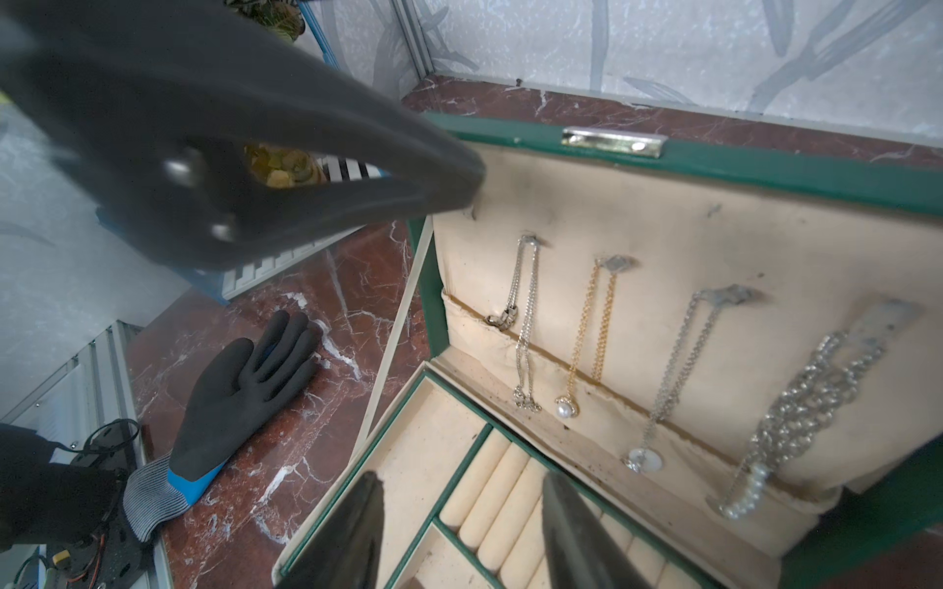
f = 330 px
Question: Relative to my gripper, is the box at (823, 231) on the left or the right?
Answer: right

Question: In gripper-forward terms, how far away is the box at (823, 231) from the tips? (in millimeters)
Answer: 35 mm

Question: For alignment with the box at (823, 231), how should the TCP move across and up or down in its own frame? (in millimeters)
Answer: 107 mm to the right, 60 mm up

